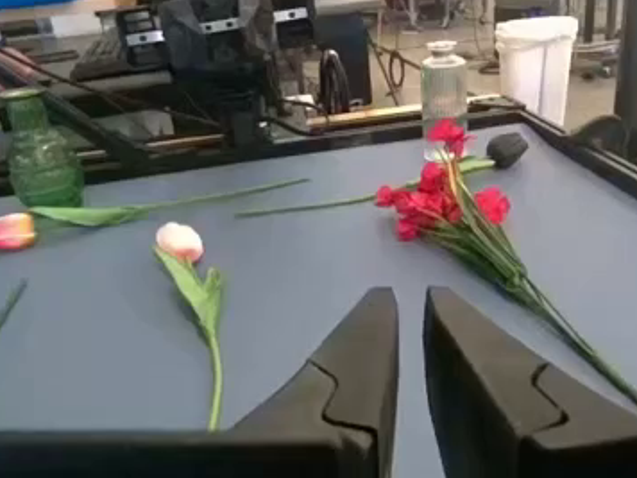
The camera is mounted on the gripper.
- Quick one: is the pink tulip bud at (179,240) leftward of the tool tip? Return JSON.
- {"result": true}
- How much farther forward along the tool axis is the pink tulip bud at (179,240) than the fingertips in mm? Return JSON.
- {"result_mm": 319}
